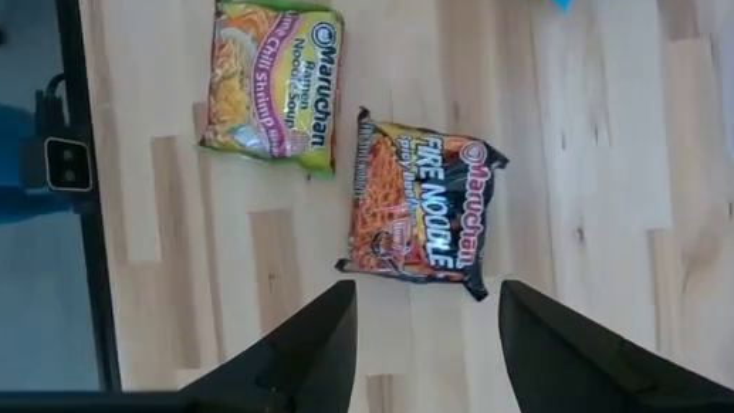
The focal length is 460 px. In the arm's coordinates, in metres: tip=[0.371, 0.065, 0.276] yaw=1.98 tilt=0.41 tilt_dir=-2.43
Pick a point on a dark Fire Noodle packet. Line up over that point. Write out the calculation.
Dark Fire Noodle packet: at (419, 203)
Spot straight below the gripper: (444, 258)
Offset right in the picture ≈ -0.018 m
Offset up in the picture ≈ 0.041 m
Picture right, in the arm's axes = (cos(yaw), sin(yaw)) = (cos(1.98), sin(1.98)) = (-0.398, 0.917)
Picture up, in the arm's axes = (-sin(yaw), cos(yaw)) = (-0.917, -0.398)
Move = offset right × picture right + offset up × picture up = -0.018 × (-0.398, 0.917) + 0.041 × (-0.917, -0.398) = (-0.030, -0.033) m
Goal = tip + move = (0.371, 0.065) + (-0.030, -0.033) = (0.341, 0.032) m
Distance to move = √((-0.030)² + (-0.033)²) = 0.045 m
Lined up before moving (within 0.02 m)? 0.045 ≥ 0.02, so no
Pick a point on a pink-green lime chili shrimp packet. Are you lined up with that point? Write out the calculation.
Pink-green lime chili shrimp packet: at (273, 78)
Spot straight below the gripper: (444, 258)
Offset right in the picture ≈ -0.133 m
Offset up in the picture ≈ 0.139 m
Picture right, in the arm's axes = (cos(yaw), sin(yaw)) = (cos(1.98), sin(1.98)) = (-0.398, 0.917)
Picture up, in the arm's axes = (-sin(yaw), cos(yaw)) = (-0.917, -0.398)
Move = offset right × picture right + offset up × picture up = -0.133 × (-0.398, 0.917) + 0.139 × (-0.917, -0.398) = (-0.075, -0.177) m
Goal = tip + move = (0.371, 0.065) + (-0.075, -0.177) = (0.296, -0.112) m
Distance to move = √((-0.075)² + (-0.177)²) = 0.192 m
Lined up (within 0.02 m)? 0.192 ≥ 0.02, so no
